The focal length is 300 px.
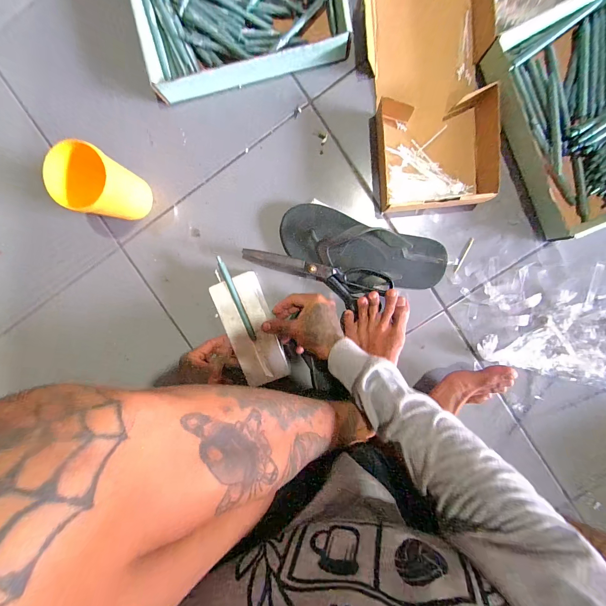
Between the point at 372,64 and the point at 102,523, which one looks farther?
the point at 372,64

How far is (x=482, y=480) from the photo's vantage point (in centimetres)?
27.2

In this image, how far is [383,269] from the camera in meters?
0.486

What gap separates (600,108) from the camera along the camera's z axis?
1.399 feet

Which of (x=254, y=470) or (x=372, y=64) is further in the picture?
(x=372, y=64)

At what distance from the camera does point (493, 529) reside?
0.845ft

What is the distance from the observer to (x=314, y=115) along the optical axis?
0.477m

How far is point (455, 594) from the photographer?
0.215 metres

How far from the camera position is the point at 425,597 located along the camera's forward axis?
22.2 cm

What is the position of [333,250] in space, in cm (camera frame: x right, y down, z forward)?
(4.9, -8.4, 48.4)

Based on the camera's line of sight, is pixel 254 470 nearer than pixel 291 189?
Yes

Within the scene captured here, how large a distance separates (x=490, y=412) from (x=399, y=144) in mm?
473

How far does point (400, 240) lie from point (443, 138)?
17.2cm

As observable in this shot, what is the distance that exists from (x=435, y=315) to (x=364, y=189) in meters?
0.240

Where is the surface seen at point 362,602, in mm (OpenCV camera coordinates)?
(42, 213, 214)

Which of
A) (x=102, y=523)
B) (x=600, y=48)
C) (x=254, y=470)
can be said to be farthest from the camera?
(x=600, y=48)

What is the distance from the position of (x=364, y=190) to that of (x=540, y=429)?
0.487 meters

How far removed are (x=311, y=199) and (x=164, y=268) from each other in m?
0.282

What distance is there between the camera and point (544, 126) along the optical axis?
44.5cm

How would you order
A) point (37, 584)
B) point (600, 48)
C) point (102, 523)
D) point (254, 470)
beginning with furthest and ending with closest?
point (600, 48)
point (254, 470)
point (102, 523)
point (37, 584)

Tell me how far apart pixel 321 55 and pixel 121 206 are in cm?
37.1

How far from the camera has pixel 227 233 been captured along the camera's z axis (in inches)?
20.37

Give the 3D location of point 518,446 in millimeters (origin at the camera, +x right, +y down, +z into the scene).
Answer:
(355, 237, 495)
